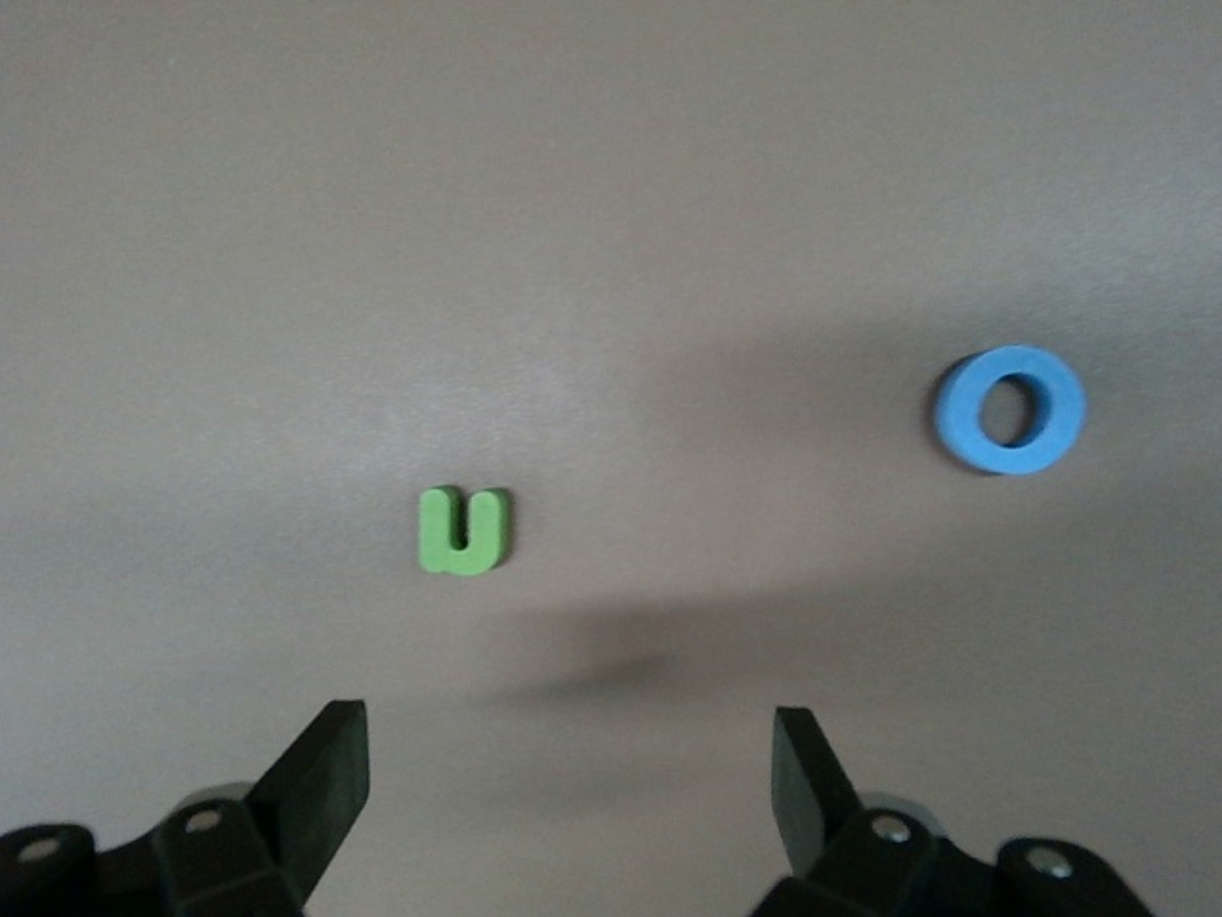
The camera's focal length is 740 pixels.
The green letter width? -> about 2.6 cm
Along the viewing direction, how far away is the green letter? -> about 21.1 cm
